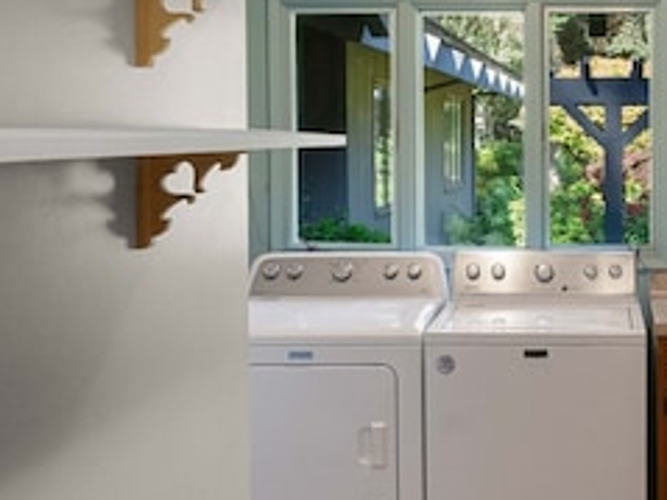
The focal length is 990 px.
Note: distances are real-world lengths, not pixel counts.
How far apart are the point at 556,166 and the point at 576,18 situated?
1.85ft

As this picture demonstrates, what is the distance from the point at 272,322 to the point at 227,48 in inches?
61.4

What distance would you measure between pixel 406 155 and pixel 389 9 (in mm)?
552

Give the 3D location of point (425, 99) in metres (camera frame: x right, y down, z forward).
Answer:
(0.35, -0.57, 3.72)

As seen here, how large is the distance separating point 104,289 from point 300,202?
8.14 feet

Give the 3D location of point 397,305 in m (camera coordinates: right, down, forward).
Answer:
(0.23, 0.19, 3.40)

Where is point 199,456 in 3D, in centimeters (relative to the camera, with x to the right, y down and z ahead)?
(-21, 33, 174)

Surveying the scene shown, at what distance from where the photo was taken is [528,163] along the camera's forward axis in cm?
362

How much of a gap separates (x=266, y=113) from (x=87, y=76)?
2469 mm

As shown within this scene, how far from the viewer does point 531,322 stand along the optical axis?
3.07 metres

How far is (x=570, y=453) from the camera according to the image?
2.93 metres

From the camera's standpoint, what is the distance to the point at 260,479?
123 inches

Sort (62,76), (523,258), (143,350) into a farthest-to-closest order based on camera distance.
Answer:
(523,258)
(143,350)
(62,76)

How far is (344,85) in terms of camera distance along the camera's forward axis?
12.6 ft

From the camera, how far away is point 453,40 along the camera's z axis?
3.71 metres

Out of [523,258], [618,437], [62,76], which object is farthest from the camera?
[523,258]

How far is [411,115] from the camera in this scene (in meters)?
3.70

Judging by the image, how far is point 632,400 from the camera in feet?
9.44

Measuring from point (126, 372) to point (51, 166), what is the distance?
35 cm

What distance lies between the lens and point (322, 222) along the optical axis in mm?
3860

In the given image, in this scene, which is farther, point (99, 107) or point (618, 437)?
point (618, 437)

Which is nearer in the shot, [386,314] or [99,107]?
[99,107]

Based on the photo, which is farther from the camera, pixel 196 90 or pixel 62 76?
pixel 196 90
